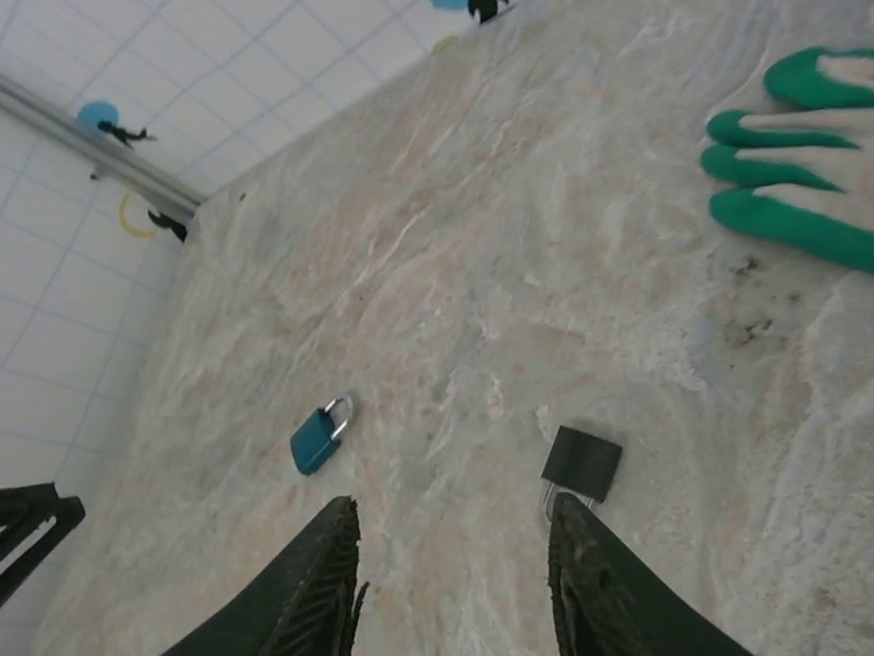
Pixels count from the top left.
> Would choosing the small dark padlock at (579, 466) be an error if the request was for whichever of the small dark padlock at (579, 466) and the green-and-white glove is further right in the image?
yes
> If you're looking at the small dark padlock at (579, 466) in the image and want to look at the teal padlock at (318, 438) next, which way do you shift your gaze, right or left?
left
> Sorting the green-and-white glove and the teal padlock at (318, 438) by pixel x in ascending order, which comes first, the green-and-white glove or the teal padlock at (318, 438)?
the teal padlock
